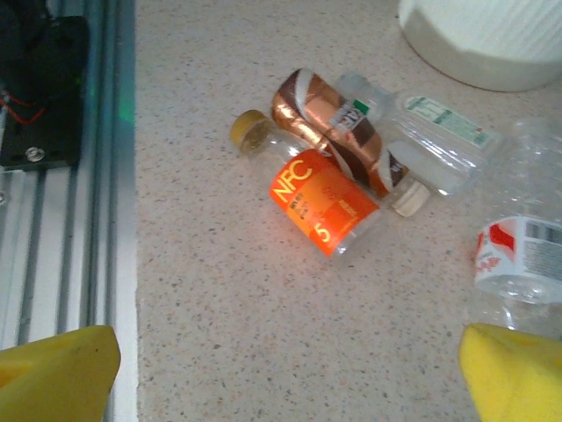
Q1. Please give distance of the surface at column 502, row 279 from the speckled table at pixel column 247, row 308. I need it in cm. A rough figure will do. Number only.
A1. 20

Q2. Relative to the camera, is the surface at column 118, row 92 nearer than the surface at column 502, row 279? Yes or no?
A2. No

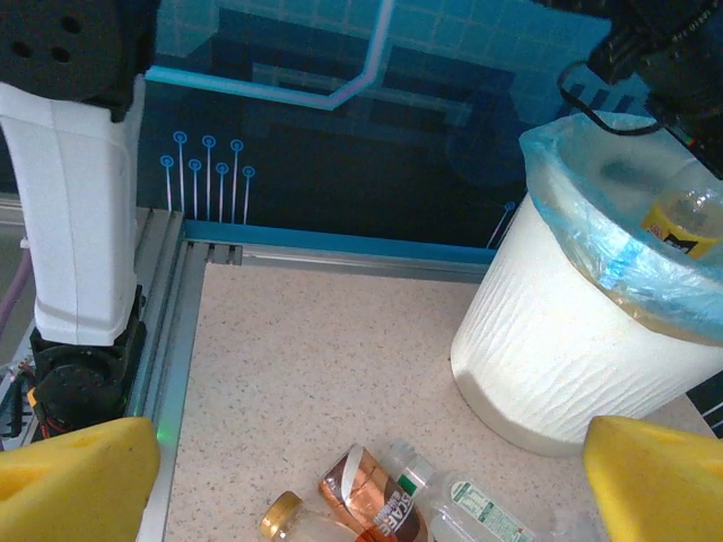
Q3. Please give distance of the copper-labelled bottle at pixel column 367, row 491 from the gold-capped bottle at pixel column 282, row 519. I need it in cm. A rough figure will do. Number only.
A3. 7

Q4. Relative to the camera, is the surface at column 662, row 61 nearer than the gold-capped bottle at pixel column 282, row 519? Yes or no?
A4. Yes

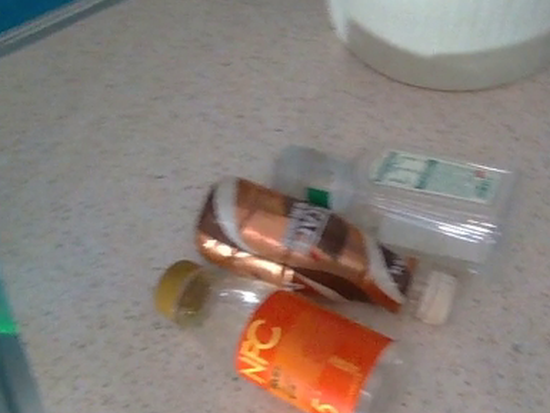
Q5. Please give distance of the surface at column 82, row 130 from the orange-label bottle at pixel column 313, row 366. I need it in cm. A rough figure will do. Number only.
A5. 30

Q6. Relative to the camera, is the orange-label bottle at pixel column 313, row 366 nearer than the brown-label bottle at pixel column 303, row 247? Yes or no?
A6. Yes

